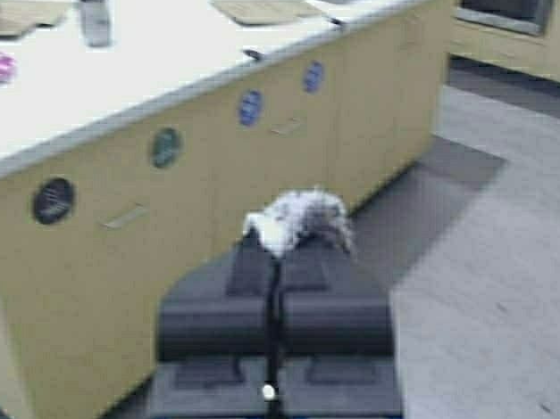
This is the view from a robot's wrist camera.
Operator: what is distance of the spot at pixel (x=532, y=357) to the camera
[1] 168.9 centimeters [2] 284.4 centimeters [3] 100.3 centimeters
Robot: [1]
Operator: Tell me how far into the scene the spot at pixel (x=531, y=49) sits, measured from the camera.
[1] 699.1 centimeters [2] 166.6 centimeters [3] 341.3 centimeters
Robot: [3]
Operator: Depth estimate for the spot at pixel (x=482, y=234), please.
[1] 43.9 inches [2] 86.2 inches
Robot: [2]
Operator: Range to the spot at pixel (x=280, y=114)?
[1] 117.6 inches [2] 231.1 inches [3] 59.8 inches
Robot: [3]
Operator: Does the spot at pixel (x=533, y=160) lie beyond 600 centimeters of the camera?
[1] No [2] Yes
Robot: [1]
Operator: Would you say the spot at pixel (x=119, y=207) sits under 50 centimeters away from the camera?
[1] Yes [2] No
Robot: [2]
